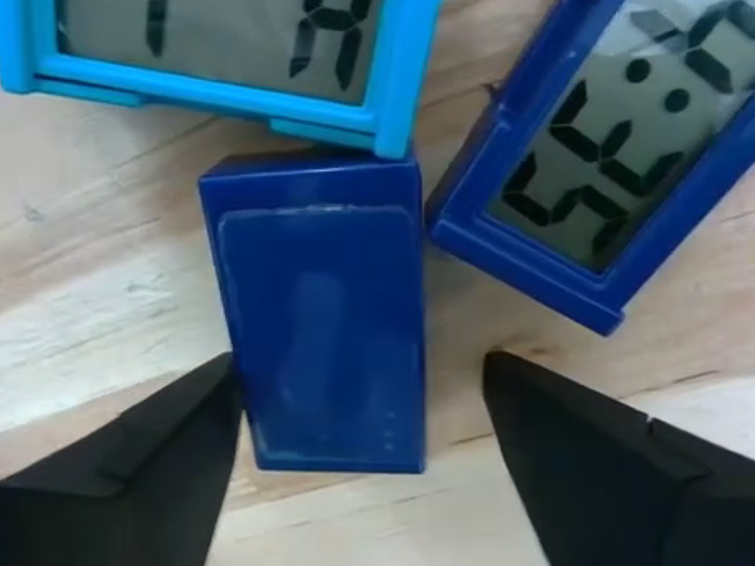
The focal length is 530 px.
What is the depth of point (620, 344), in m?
0.099
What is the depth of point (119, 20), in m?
0.072
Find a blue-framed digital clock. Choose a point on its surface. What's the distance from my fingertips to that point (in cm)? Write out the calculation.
Where the fingertips would meet: pixel (371, 369), depth ≈ 11.0 cm
Blue-framed digital clock: pixel (671, 69), depth ≈ 6.8 cm
Forward = object depth - fingertip depth = 6.8 - 11.0 = -4.2 cm
Right of the fingertips ≈ 3.5 cm
Down from the fingertips ≈ -4.6 cm
Straight-line distance = √(forward² + right² + down²) = √((-4.2)² + 3.5² + (-4.6)²) = 7.1 cm
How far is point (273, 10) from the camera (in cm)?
7.0
